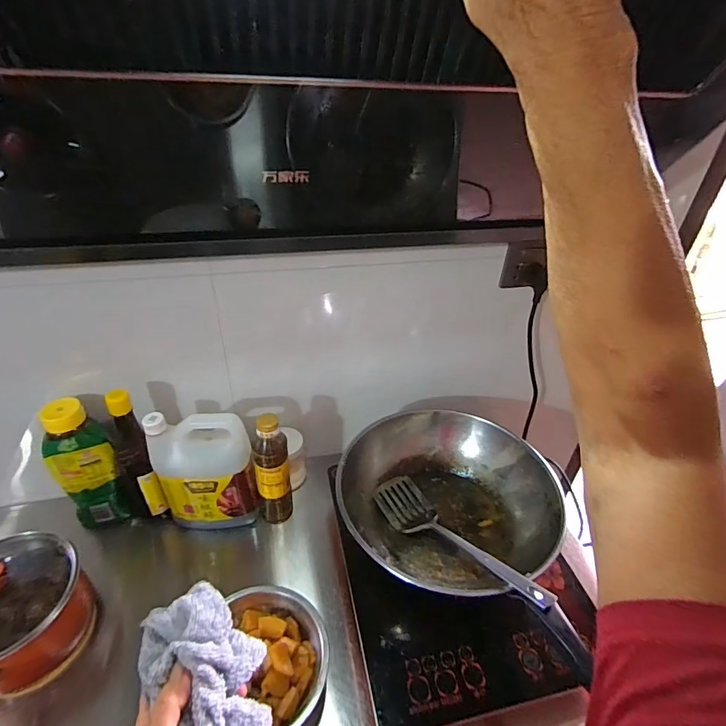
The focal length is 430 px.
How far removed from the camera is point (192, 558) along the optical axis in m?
0.818

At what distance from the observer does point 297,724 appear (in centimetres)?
49.4

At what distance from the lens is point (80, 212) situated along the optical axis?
842 mm

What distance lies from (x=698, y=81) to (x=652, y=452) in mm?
390

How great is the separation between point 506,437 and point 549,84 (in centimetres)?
60.2

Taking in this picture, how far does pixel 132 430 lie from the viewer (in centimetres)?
65.1

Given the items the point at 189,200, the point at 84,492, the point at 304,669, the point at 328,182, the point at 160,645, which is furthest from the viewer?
the point at 189,200

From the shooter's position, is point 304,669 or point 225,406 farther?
point 225,406

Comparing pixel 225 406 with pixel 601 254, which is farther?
pixel 225 406

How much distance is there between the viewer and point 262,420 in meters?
0.645

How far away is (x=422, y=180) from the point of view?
0.852m

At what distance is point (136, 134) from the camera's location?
874 millimetres

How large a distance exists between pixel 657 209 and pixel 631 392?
0.083m

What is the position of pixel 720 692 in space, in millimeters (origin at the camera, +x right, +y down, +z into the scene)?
(132, 122, 162)

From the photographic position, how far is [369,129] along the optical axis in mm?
835

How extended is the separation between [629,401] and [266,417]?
0.517m

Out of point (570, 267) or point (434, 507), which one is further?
point (434, 507)

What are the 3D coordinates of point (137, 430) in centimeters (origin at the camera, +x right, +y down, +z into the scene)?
(-34.0, 10.2, 65.6)

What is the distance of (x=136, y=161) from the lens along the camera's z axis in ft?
2.926

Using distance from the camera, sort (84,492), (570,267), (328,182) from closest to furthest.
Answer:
(570,267), (84,492), (328,182)

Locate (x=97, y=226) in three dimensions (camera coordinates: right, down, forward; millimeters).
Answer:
(-537, -277, 878)

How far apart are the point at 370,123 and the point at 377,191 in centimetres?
12.3

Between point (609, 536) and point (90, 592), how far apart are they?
2.289 feet
